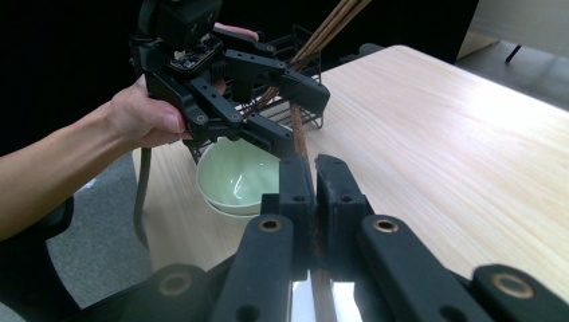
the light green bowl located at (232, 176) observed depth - 36.5 centimeters
